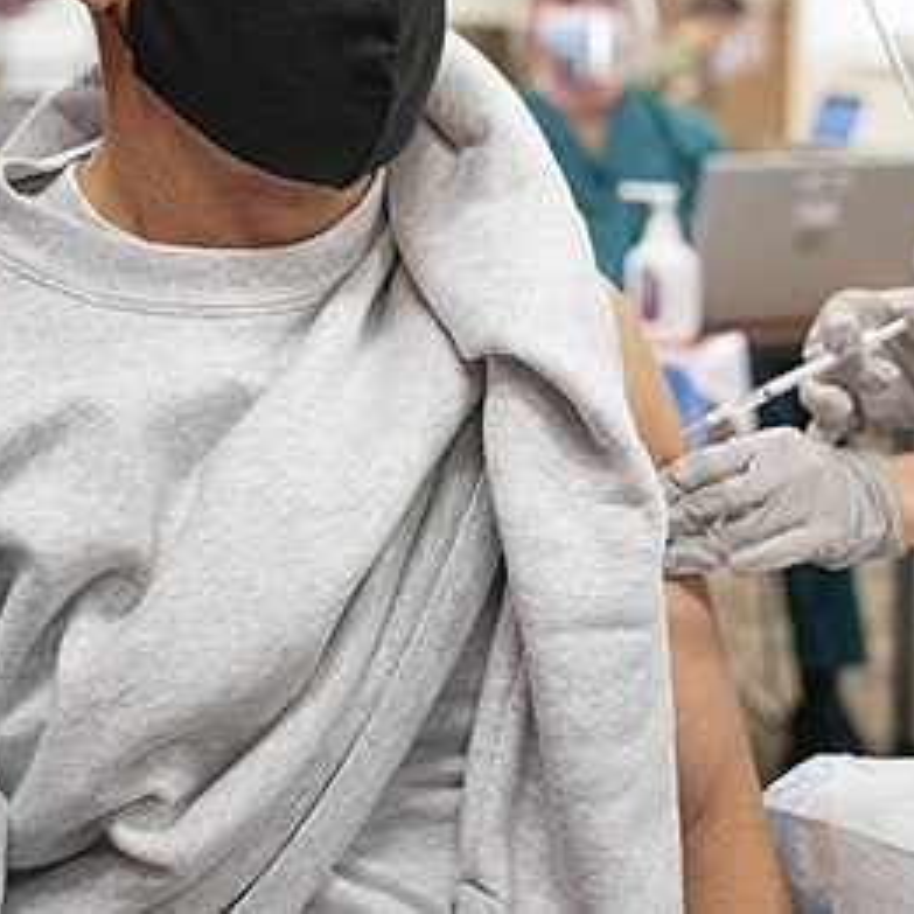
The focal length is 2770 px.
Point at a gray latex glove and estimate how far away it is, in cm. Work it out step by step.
Location: (779, 506)
Endpoints: (670, 509), (894, 502)
Size in pixels = sqrt((894 - 670)**2 + (509 - 502)**2) = 224 px
Real size ~ 10.9 cm
Distance from the camera = focal length * real size / size in pixels = 2770 * 10.9 / 224 = 134.8 cm
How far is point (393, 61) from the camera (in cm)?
129.3
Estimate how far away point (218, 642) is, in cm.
119.9
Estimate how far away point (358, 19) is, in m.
1.287
